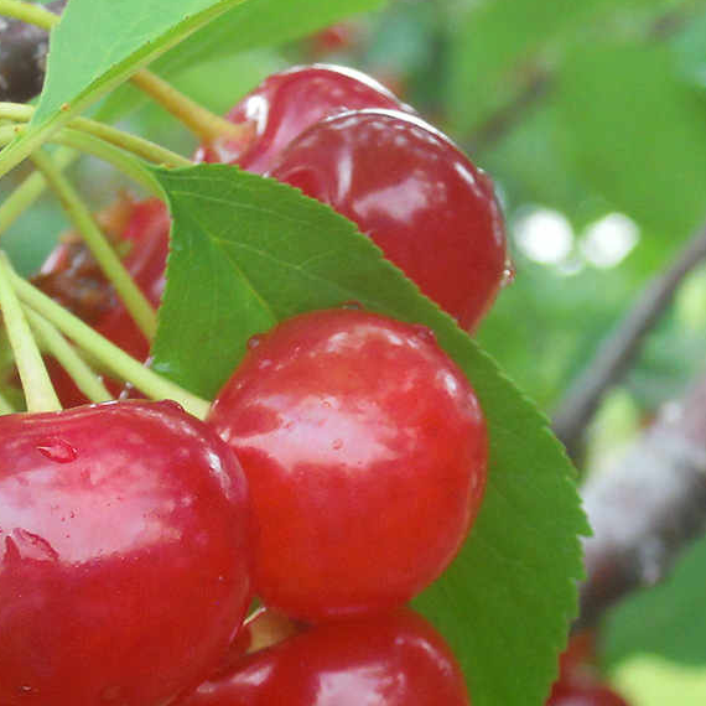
**Tell me how far into the scene the green leaf at (x=529, y=470) sits, measured from the camera. Use inches. Leave out the unit.**
5.9

**What's the distance from my viewpoint to the red cherry at (x=73, y=560)? Use inches. Leave out the unit.**
5.0

**How far from the camera would you say the point at (x=327, y=619) is? Use inches. Leave out the unit.**
5.5

**Measure how far the red cherry at (x=73, y=560) and the green leaf at (x=529, y=470) are from each other. Use inches. Leave out the unit.**
1.5

**Between the point at (x=332, y=263) and the point at (x=327, y=619), how far is it? Use inches. Leave out the unit.**
0.9

**What distance is the point at (x=530, y=643) from the camera at? Use inches. Leave out the unit.**
6.1

**What's the z-distance of the point at (x=332, y=263) from the camera? Use inches. Leave out the unit.**
5.8

